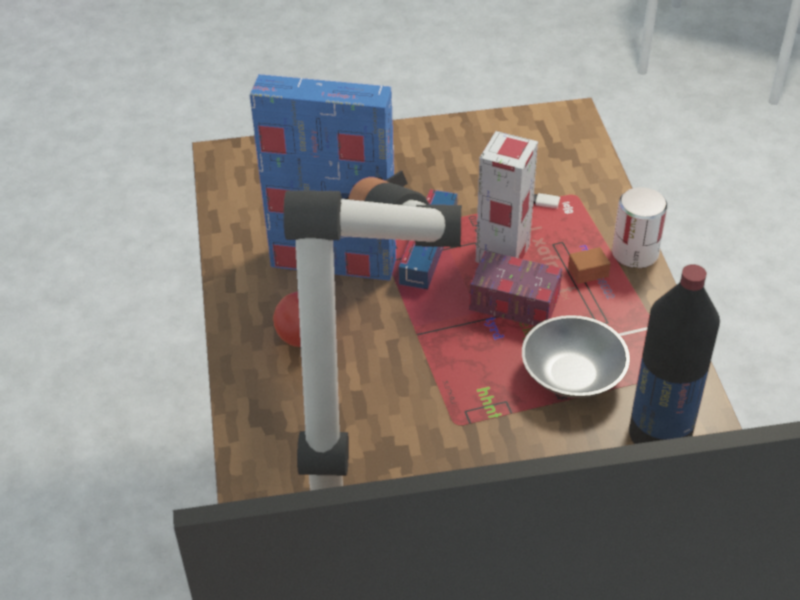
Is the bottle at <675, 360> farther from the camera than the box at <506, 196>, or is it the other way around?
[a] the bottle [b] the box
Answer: b
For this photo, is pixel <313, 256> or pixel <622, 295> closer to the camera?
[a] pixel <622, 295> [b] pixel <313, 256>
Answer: b
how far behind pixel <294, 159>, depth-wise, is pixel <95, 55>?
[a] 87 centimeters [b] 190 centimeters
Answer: b
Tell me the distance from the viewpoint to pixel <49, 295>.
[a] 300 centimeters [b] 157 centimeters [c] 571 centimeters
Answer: a
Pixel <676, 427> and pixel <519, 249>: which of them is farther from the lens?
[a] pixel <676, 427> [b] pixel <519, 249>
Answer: b
